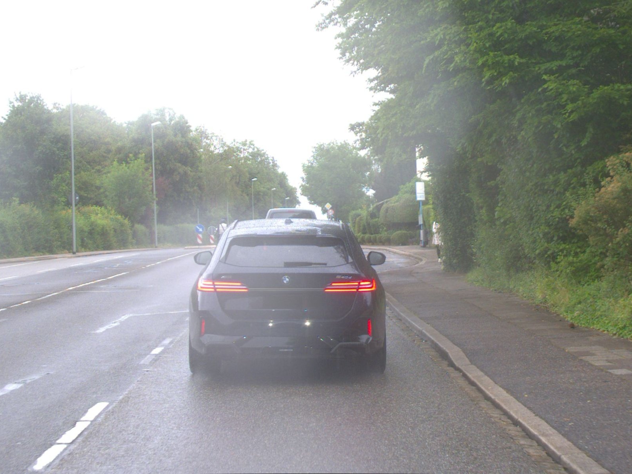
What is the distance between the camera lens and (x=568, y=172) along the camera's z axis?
2006 cm

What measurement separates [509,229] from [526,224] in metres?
0.90

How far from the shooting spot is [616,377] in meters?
12.2

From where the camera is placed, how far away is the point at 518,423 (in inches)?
408

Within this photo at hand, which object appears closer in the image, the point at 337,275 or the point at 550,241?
the point at 337,275

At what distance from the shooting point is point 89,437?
9.60 m

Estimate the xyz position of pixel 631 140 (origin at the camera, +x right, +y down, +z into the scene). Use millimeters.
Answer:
(4478, -1361, 19194)

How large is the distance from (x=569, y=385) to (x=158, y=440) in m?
3.92

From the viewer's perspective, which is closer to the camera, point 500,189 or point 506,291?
point 506,291

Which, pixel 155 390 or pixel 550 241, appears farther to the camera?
pixel 550 241

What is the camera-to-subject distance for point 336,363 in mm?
11848

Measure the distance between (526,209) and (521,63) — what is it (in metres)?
3.30

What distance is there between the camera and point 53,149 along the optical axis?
72.8m

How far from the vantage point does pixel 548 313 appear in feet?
63.5

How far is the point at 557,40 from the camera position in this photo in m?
19.2

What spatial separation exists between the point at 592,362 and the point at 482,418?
3270 mm

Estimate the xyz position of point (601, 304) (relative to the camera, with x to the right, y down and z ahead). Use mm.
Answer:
(3654, 858, 17323)

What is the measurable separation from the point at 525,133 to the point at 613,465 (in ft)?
46.2

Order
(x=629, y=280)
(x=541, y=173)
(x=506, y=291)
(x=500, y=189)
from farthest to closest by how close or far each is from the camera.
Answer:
1. (x=500, y=189)
2. (x=506, y=291)
3. (x=541, y=173)
4. (x=629, y=280)

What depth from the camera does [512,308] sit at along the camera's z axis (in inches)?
802

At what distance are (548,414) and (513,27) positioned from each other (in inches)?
381

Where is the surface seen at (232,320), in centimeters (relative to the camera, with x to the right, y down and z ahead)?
(-73, 72, 1180)

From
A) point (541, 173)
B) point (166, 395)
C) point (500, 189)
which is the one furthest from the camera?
point (500, 189)
